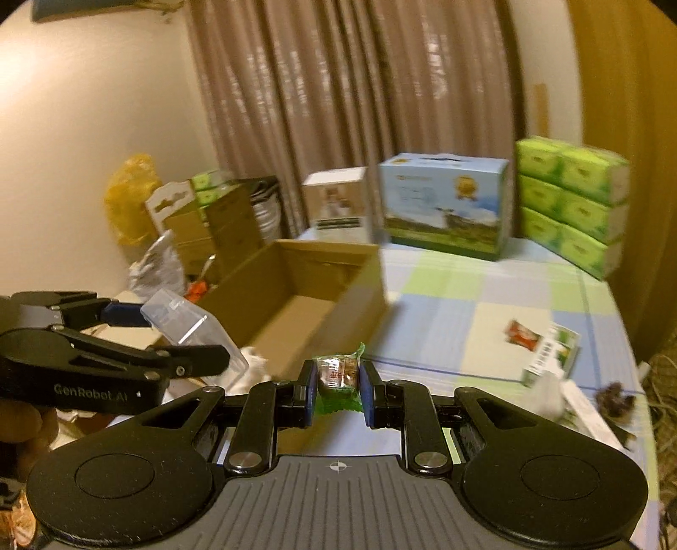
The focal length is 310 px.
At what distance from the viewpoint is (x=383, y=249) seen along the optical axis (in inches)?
30.03

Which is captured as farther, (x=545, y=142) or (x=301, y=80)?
(x=301, y=80)

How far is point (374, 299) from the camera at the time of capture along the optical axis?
1.662ft

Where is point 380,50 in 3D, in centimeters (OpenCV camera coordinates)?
(21.2, -116.2, 118.6)

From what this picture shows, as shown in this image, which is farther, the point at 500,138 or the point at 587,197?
the point at 500,138

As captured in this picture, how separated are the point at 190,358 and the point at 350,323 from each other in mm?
302

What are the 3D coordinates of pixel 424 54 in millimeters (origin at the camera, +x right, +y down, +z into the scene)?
(406, -1099, 1113)

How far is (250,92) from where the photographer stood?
155.4 centimetres

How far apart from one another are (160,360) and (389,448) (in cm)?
30.7

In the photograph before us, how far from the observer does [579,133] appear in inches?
19.40

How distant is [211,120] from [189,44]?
2.101ft

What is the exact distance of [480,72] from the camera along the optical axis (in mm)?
1094

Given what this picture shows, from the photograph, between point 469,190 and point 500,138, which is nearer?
point 469,190

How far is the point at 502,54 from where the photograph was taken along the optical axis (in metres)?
0.958

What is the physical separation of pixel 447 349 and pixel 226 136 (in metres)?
1.966

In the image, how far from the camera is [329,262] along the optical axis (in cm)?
56.6

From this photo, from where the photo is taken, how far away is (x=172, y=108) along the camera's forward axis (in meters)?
1.574

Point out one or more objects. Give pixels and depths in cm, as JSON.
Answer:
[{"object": "green-wrapped snack", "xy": [338, 375], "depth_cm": 12.2}, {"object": "cardboard box", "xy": [295, 288], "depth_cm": 64.8}]
